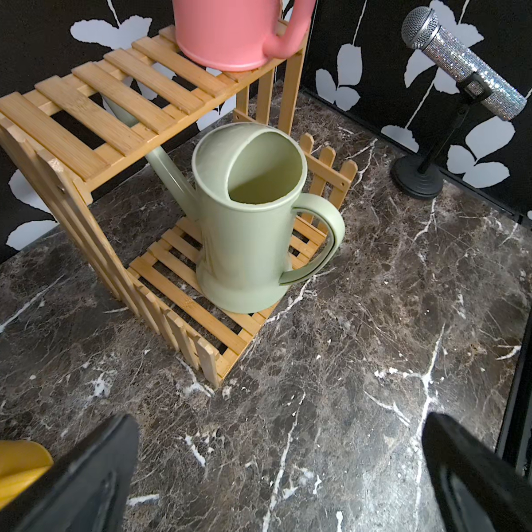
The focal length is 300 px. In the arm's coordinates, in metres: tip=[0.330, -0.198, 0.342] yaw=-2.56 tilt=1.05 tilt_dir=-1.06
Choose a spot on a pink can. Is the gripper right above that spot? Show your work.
Pink can: at (228, 37)
Going straight down, the gripper lands at: (248, 456)
Error right in the image ≈ -0.039 m
Error up in the image ≈ 0.270 m
Image right, in the arm's axes = (cos(yaw), sin(yaw)) = (cos(-2.56), sin(-2.56)) = (-0.836, -0.549)
Image up, in the arm's axes = (-sin(yaw), cos(yaw)) = (0.549, -0.836)
Move = error right × image right + error up × image up = -0.039 × (-0.836, -0.549) + 0.270 × (0.549, -0.836) = (0.181, -0.204) m
Target = tip + move = (0.330, -0.198) + (0.181, -0.204) = (0.511, -0.402) m
Distance to move = √(0.181² + (-0.204)²) = 0.273 m
Lined up (within 0.02 m)? 0.273 ≥ 0.02, so no
